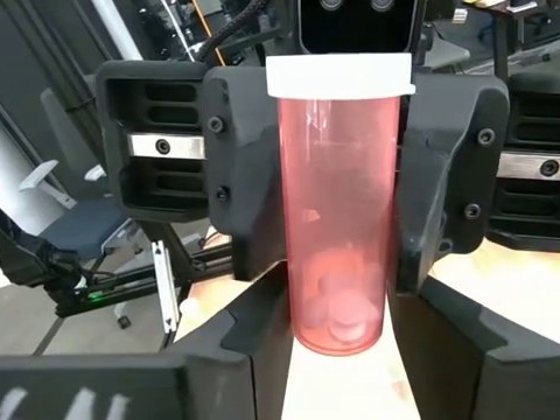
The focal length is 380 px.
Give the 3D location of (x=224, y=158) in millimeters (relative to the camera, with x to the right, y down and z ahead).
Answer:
(-16, -15, 112)

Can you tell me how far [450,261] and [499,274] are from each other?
2.68 inches

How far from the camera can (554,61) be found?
111.46 inches

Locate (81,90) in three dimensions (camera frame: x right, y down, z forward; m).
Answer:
(-0.269, -0.163, 0.534)

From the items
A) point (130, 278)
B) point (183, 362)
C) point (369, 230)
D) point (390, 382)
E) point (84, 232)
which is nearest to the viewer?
point (183, 362)

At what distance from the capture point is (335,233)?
79 mm

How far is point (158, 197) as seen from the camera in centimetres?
14.9

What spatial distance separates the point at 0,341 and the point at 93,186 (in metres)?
1.098

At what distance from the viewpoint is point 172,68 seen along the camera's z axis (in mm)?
129

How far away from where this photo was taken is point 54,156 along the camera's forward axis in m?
2.692

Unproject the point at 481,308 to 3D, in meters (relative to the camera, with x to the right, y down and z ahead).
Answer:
(0.039, 0.019, 0.071)

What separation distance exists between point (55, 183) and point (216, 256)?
1.968 m

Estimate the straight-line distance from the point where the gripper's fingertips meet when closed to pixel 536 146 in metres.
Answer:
0.077

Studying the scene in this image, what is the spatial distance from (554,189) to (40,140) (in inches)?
121.37

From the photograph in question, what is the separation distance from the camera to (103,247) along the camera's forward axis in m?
1.784

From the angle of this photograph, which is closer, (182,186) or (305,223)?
(305,223)

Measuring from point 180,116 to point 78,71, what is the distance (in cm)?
48.4

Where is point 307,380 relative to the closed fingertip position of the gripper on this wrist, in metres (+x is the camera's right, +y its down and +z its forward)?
(0.014, 0.190, 0.351)

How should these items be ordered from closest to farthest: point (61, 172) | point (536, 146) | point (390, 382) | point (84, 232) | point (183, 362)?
point (183, 362)
point (536, 146)
point (390, 382)
point (84, 232)
point (61, 172)

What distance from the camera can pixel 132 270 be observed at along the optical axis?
0.782m

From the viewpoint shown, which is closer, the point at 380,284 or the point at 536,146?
the point at 380,284

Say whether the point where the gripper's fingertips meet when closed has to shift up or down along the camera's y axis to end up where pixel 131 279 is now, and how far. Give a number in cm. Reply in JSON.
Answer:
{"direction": "down", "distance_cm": 11.9}

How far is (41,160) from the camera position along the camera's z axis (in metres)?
2.675

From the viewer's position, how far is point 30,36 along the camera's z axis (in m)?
0.499

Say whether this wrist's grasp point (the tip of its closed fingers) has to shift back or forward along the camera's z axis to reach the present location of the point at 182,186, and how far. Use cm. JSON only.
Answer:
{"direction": "forward", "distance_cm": 3.9}

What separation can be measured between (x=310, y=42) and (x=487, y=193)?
0.077 meters

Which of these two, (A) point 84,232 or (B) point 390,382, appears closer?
(B) point 390,382
